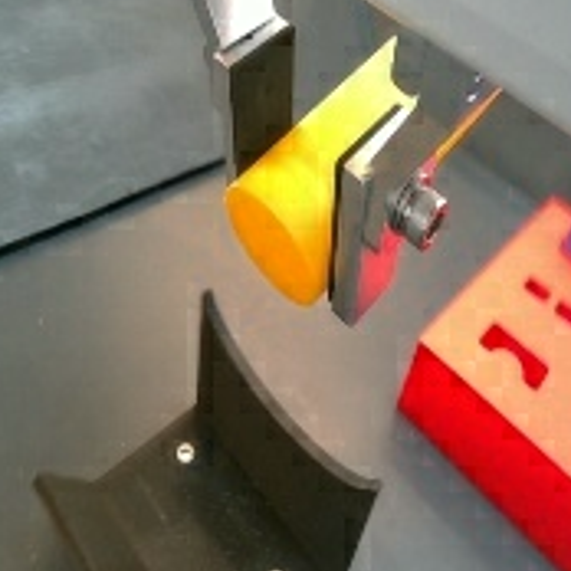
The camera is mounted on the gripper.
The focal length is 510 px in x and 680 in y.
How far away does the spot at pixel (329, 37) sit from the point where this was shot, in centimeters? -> 60.4 cm
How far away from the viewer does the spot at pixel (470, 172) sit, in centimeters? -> 57.6 cm
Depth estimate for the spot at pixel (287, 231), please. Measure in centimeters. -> 13.4 cm
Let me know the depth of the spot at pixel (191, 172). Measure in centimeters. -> 47.9 cm
